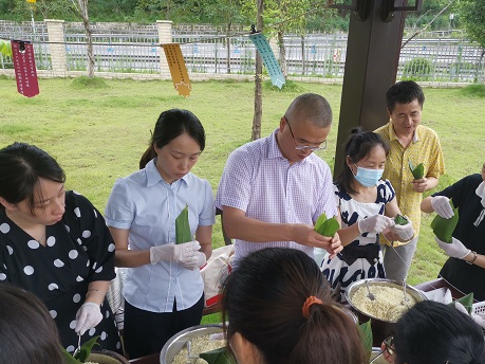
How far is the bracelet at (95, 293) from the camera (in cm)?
141.0
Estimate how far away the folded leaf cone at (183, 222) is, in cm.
162.0
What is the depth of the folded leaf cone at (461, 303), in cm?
145.0
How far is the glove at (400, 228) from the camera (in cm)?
204.0
